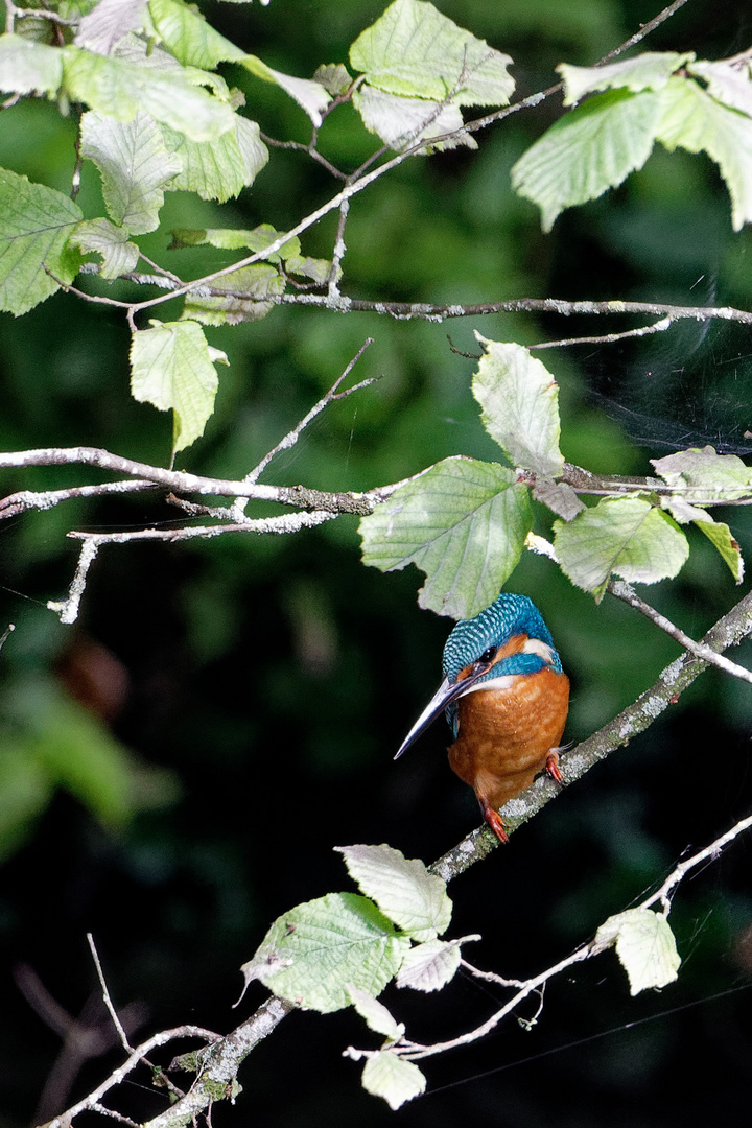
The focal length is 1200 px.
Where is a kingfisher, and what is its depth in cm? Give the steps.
Position in the image: (500, 703)
Endpoints: (496, 836), (506, 592)
Apparent size = sqrt((506 - 496)^2 + (836 - 592)^2) = 244 px
True size: about 10.3 cm
Depth = focal length * true size / apparent size = 1200 * 10.3 / 244 = 50.7 cm
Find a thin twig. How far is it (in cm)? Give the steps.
Position in the image: (313, 413)
Endpoints: (245, 483), (372, 337)
Apparent size = sqrt((372 - 245)^2 + (483 - 337)^2) = 194 px
True size: about 6.4 cm
Depth = focal length * true size / apparent size = 1200 * 6.4 / 194 = 39.6 cm
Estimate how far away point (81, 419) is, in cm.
60.3
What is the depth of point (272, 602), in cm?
64.5
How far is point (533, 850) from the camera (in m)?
0.631
